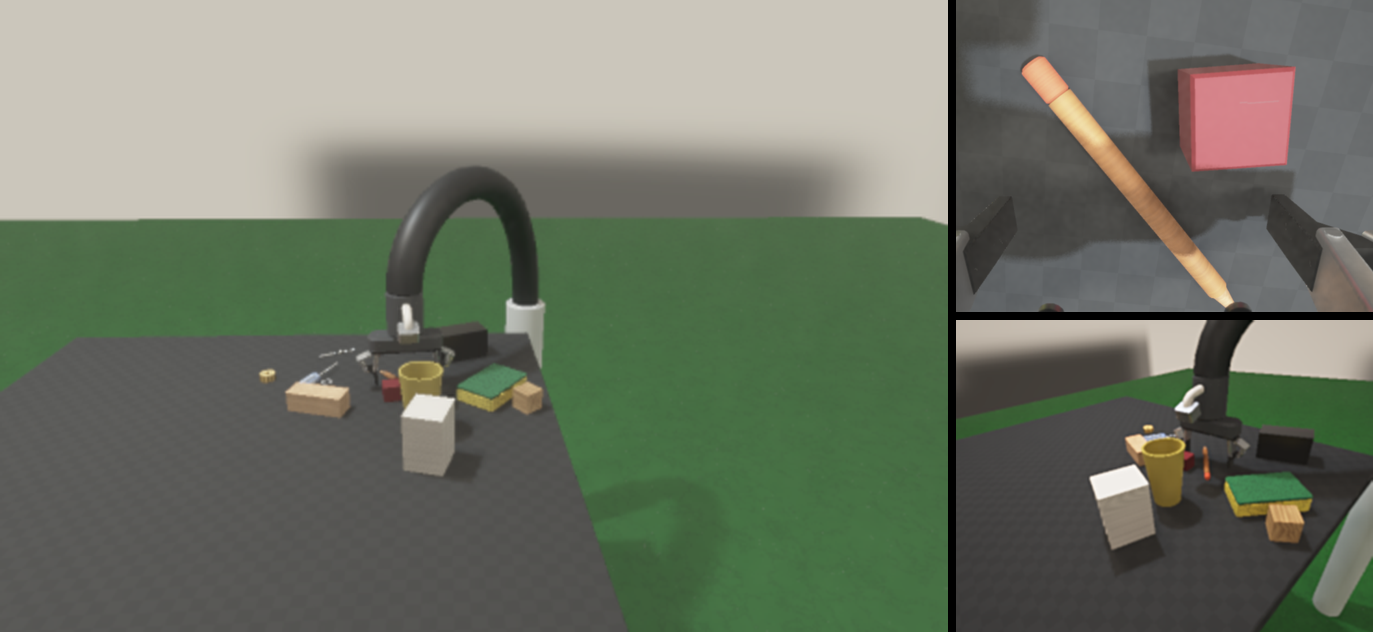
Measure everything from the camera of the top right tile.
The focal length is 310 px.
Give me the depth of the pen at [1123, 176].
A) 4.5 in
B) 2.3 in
A
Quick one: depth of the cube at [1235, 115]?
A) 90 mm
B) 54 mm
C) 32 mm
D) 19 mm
A
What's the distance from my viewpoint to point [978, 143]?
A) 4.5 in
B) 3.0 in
A
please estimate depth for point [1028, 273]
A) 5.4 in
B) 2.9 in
A
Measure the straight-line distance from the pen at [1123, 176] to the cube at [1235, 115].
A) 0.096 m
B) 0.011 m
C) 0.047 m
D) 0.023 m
C
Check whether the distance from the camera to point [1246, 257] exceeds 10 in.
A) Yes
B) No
B
